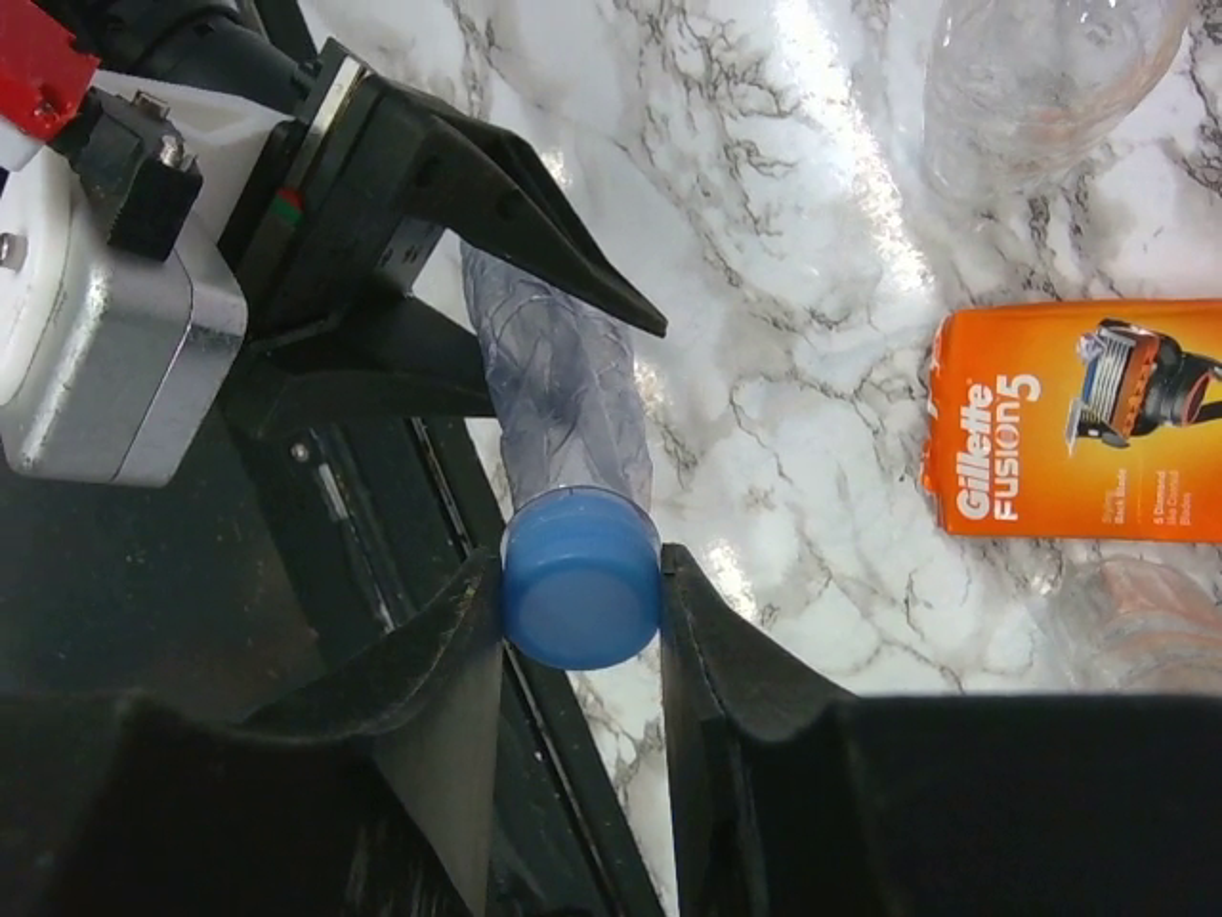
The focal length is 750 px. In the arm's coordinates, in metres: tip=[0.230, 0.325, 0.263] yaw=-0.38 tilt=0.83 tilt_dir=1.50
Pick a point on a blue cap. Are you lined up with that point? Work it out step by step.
Blue cap: at (581, 602)
Spot straight below the gripper: (585, 561)
Gap right in the image ~ 0.004 m
Gap up in the image ~ -0.005 m
Image right, in the arm's axes = (cos(yaw), sin(yaw)) = (cos(-0.38), sin(-0.38)) = (0.929, -0.371)
Image up, in the arm's axes = (-sin(yaw), cos(yaw)) = (0.371, 0.929)
Move = gap right * image right + gap up * image up = 0.004 * (0.929, -0.371) + (-0.005) * (0.371, 0.929) = (0.002, -0.006) m
Goal = tip + move = (0.230, 0.325) + (0.002, -0.006) = (0.232, 0.319) m
Distance to move = sqrt(0.002**2 + (-0.006)**2) = 0.006 m
Lined up (within 0.02 m)? 0.006 < 0.02, so yes
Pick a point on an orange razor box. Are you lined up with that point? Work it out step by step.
Orange razor box: at (1079, 421)
Spot straight below the gripper: (585, 561)
Gap right in the image ~ 0.140 m
Gap up in the image ~ 0.019 m
Image right, in the arm's axes = (cos(yaw), sin(yaw)) = (cos(-0.38), sin(-0.38)) = (0.929, -0.371)
Image up, in the arm's axes = (-sin(yaw), cos(yaw)) = (0.371, 0.929)
Move = gap right * image right + gap up * image up = 0.140 * (0.929, -0.371) + 0.019 * (0.371, 0.929) = (0.137, -0.034) m
Goal = tip + move = (0.230, 0.325) + (0.137, -0.034) = (0.367, 0.291) m
Distance to move = sqrt(0.137**2 + (-0.034)**2) = 0.141 m
Lined up (within 0.02 m)? 0.141 >= 0.02, so no
